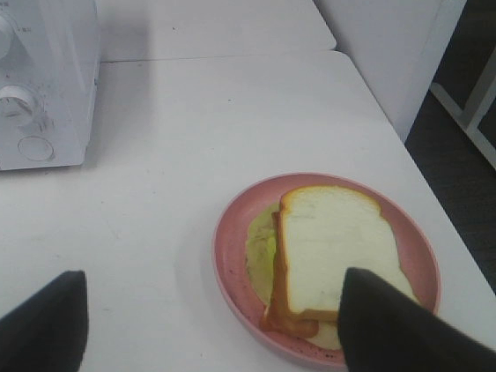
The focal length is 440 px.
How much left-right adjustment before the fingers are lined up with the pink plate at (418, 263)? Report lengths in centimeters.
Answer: right 20.1 cm
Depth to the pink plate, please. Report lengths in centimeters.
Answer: 42.2 cm
